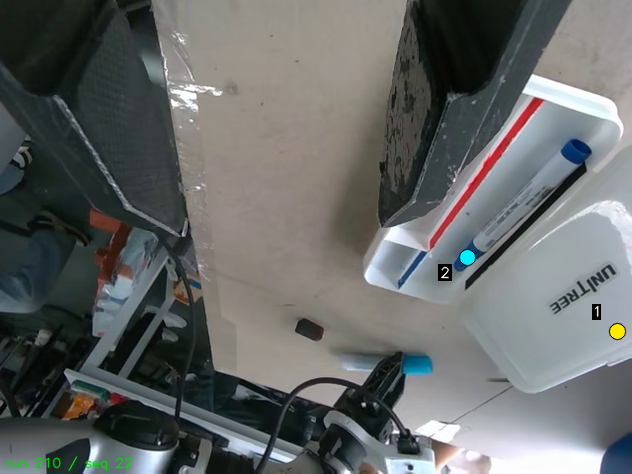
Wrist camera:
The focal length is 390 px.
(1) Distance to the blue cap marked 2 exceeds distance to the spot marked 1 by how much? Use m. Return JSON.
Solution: {"result_m": 0.078}
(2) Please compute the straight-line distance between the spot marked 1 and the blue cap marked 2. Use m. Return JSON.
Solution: {"result_m": 0.100}
